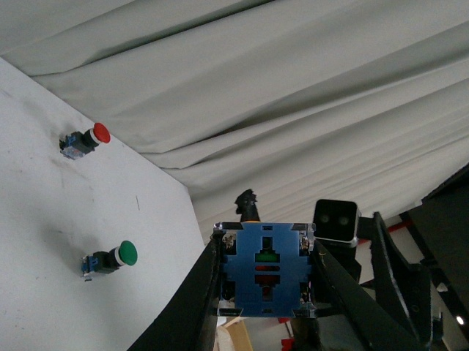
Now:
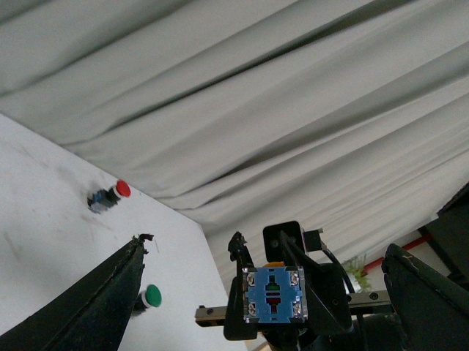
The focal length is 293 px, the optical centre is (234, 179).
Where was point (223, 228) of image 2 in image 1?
[210, 193]
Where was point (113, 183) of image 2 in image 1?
[90, 127]
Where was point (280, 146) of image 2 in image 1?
[280, 108]
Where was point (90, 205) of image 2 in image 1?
[62, 148]
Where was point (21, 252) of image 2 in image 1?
out of view
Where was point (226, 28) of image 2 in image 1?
out of view
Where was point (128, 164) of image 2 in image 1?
[110, 109]
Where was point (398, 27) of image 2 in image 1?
out of view
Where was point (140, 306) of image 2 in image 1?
[112, 263]
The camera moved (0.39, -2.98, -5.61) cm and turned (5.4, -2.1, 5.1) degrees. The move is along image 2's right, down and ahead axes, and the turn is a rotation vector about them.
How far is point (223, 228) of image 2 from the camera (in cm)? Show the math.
In image 1: (210, 193)
Lens distortion: small
Without the rotation = (210, 193) rotated by (-5.4, 2.1, -5.1) degrees = (223, 222)
Shift in y = 222 − 228 = -6 px, too small to triangulate
Estimated depth ≈ 111.6 cm
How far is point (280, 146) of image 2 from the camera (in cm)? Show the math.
In image 1: (280, 108)
Lens distortion: small
Without the rotation = (280, 108) rotated by (-5.4, 2.1, -5.1) degrees = (285, 132)
Shift in y = 132 − 146 = -14 px
Pixels from centre = 132 − 179 = -47 px
Depth = (focal length × move down − pixels from centre × move ahead) ÷ shift = (293 × (-2.98) − (-47) × (-5.61)) ÷ (-14) = (-873.14 − 263.67) ÷ (-14) = -1136.81 ÷ (-14) = 81.2 cm
